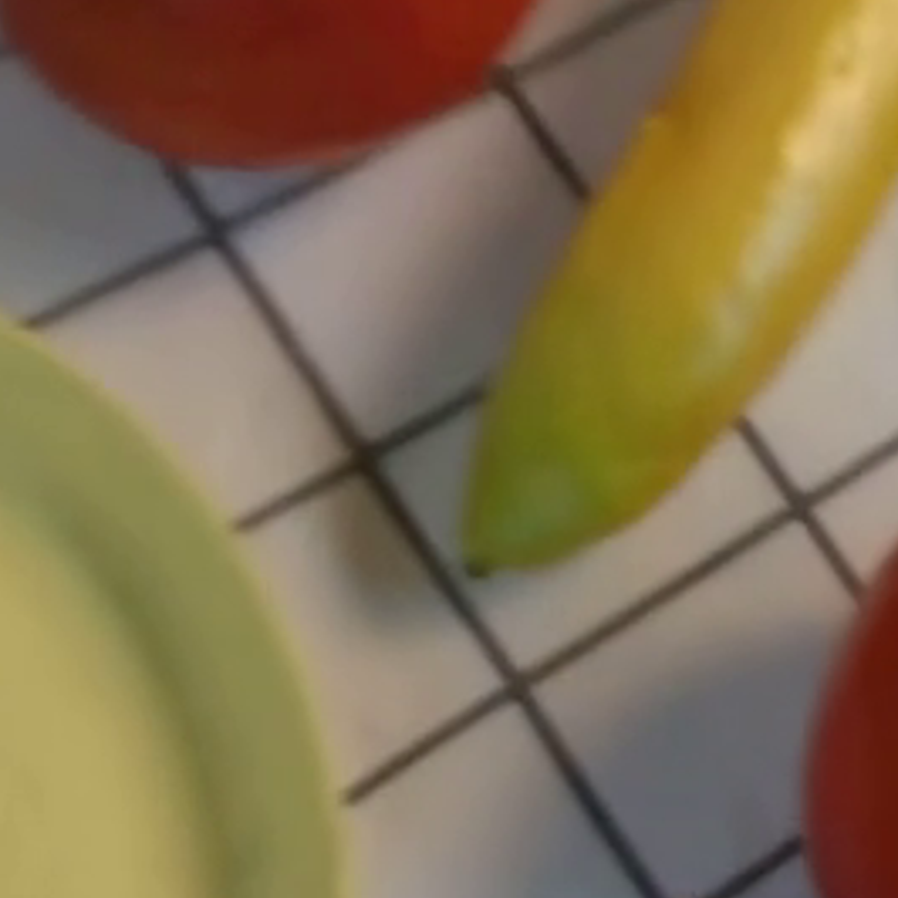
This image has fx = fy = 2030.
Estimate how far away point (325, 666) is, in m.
0.27
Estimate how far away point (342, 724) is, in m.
0.27
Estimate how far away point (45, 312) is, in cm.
28.5
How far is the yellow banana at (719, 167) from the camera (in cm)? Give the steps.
Physical size ≈ 3.2 cm
Edge pixels: (641, 131), (861, 235)
Size in the image = √((861 − 641)² + (235 − 131)²) = 243 px
Distance = focal length × physical size / size in the image = 2030 × 3.2 / 243 = 26.7 cm
